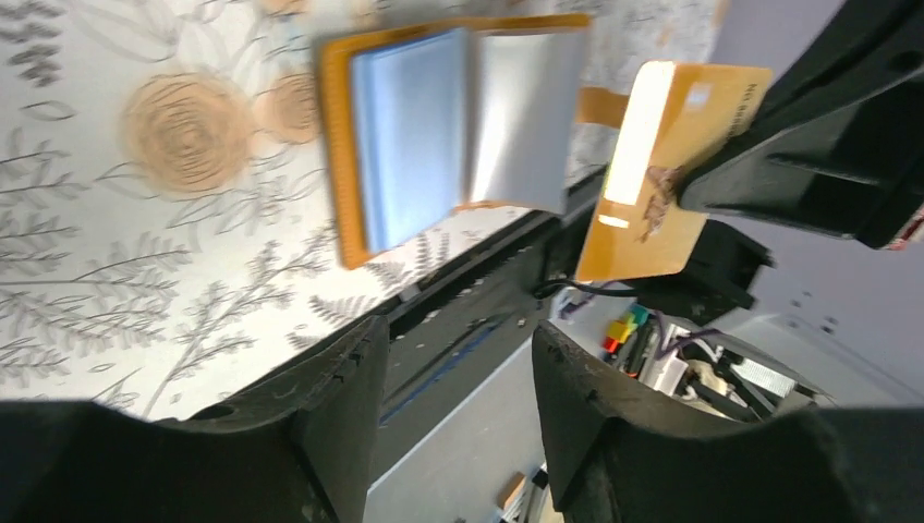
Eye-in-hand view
With the gripper as reference, the pale gold credit card at (x=694, y=100) sits to the right.
The left/right gap between the gripper fingers and the grey leaf at (x=49, y=111) measures 10.6 centimeters left.
Along where the gripper points, the separation between its tips and the pale gold credit card at (x=694, y=100) is 6.1 centimeters.
Depth-wise, along the approach, the grey leaf at (x=49, y=111) lies in front of the fingers by 2.7 centimeters.
